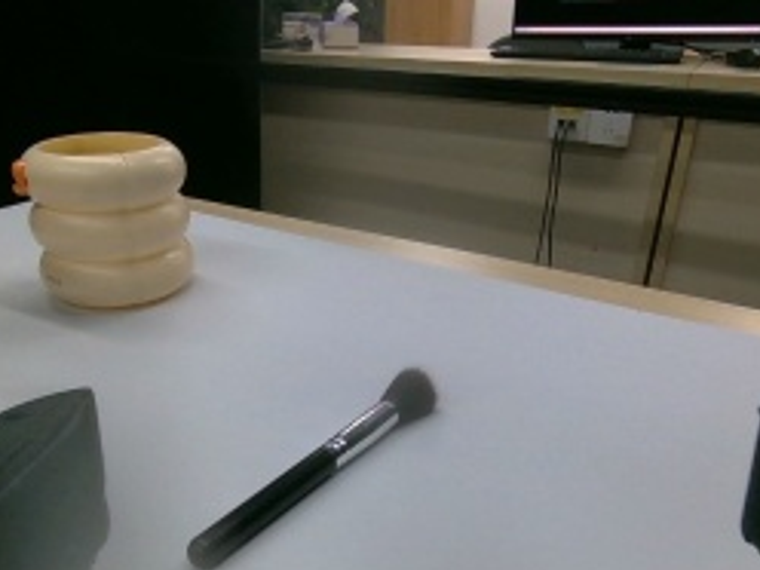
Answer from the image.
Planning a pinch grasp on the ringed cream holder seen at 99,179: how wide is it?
About 9.6 cm
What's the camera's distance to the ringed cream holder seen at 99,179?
About 39.2 cm
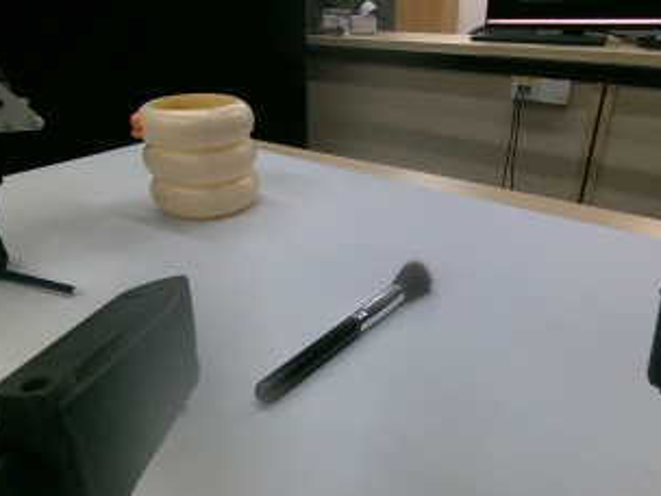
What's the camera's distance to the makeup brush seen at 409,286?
About 32.1 cm
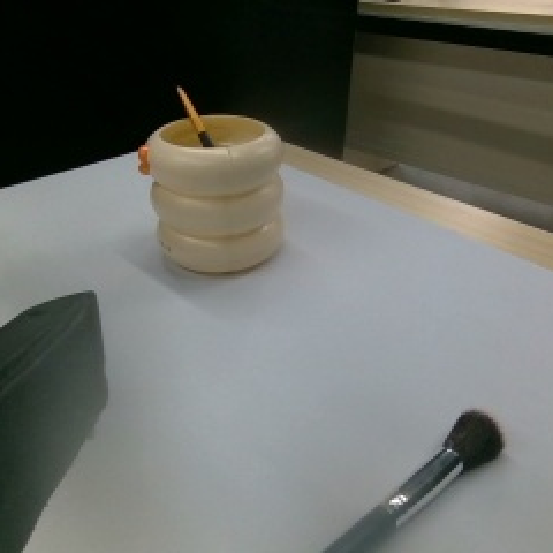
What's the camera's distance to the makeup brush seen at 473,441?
About 23.9 cm
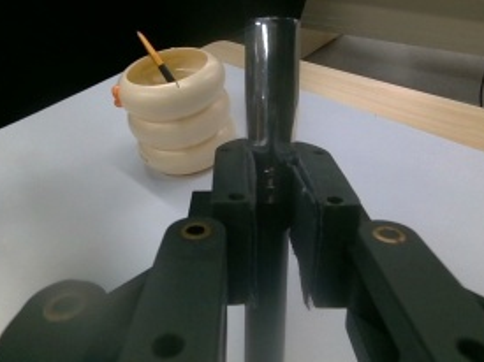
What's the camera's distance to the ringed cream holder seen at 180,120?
About 33.6 cm
